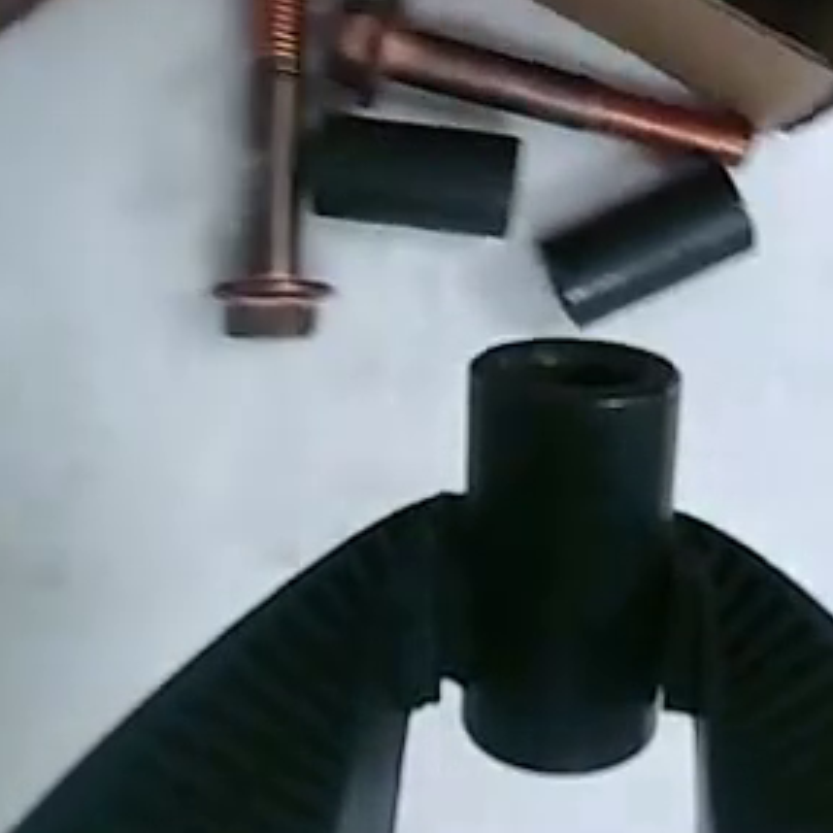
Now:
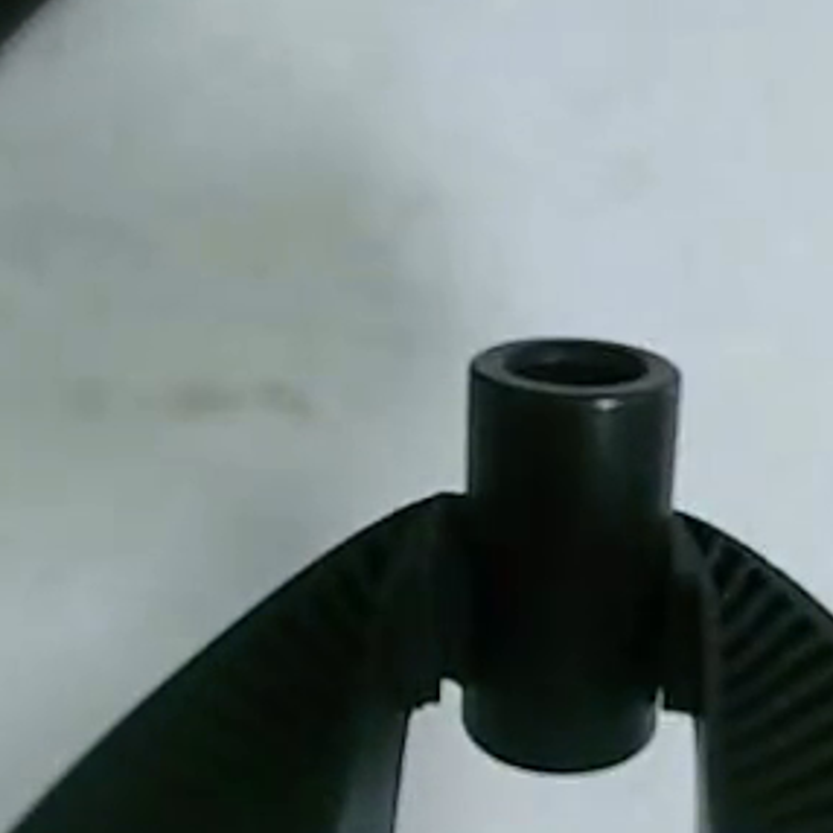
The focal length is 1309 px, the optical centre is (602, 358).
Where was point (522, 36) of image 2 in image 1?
out of view
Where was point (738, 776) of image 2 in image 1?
on the gripper
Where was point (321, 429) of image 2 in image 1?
hidden
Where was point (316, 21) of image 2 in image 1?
[815, 339]
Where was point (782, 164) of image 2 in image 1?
out of view
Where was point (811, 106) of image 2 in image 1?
out of view
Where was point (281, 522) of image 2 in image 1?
hidden
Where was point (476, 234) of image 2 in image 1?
out of view
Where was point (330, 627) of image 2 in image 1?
on the gripper
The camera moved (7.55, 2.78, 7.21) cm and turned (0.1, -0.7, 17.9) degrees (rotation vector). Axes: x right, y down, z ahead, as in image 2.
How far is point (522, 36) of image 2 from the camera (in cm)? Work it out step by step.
Match in image 1: out of view, so can't triangulate
Depth by eye ≈ 17.0 cm
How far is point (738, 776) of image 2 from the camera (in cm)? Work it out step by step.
Match in image 1: it moves with the camera, so can't triangulate
Depth by eye ≈ 9.5 cm
